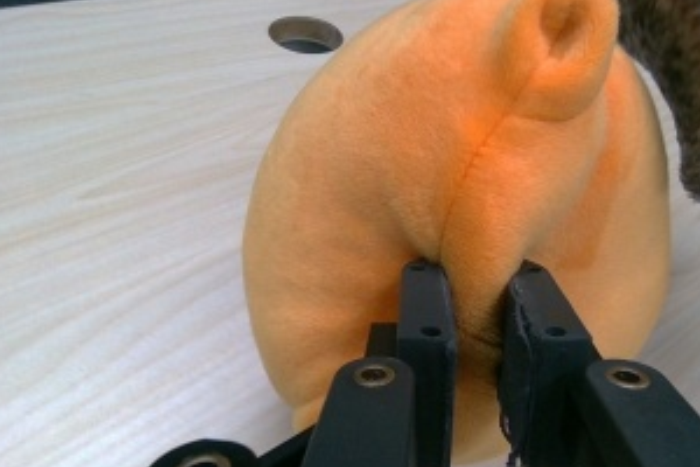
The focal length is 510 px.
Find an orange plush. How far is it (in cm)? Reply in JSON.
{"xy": [465, 152], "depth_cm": 8.7}
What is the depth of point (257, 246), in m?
0.113
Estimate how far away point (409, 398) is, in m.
0.067
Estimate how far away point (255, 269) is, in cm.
11.5
